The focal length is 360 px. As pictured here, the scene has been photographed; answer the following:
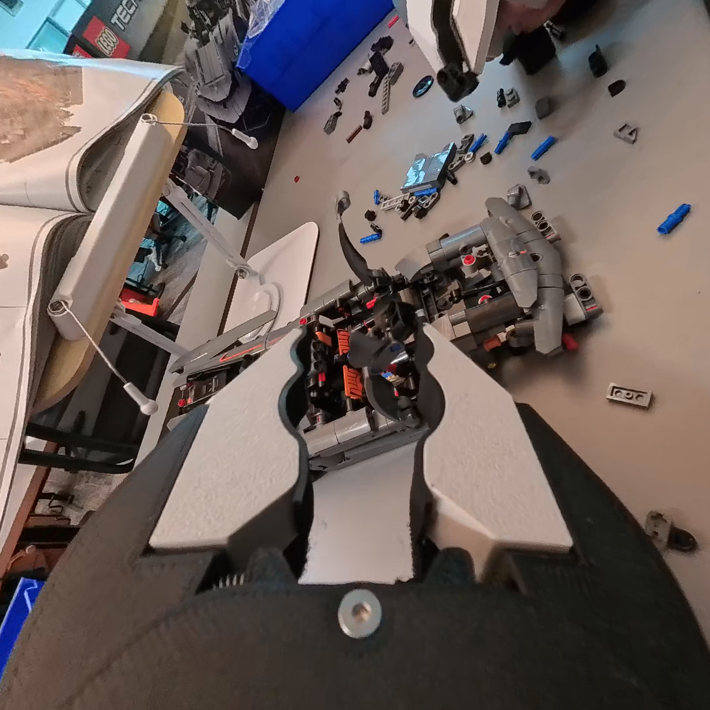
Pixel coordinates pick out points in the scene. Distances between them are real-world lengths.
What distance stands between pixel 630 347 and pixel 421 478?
6.12 inches

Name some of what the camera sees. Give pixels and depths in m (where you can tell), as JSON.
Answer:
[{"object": "half-built grey lego car", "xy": [505, 289]}, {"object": "blue bin", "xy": [315, 31], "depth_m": 0.519}, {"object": "black sub-assembly", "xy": [380, 354], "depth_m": 0.137}, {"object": "open instruction booklet", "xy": [6, 261], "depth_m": 0.245}]

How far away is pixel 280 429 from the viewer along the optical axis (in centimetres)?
8.4

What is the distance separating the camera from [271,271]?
456mm

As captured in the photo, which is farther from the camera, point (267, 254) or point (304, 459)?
point (267, 254)

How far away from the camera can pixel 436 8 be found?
18.9cm

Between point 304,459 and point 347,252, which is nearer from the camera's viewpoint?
point 304,459

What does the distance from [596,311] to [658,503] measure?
0.089 metres

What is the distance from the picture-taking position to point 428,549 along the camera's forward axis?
19.3 cm

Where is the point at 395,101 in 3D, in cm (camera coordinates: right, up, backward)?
(4.6, 28.1, -40.6)

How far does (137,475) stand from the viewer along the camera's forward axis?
74 millimetres

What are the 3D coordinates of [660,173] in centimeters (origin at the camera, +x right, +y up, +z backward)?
(16.2, 9.6, -18.9)

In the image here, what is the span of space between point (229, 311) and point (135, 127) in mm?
230

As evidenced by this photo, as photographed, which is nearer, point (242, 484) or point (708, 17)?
point (242, 484)

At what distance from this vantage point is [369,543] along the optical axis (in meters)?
0.225

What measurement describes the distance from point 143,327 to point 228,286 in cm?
24.1

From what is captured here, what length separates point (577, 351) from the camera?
184 mm

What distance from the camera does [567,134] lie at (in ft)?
0.777
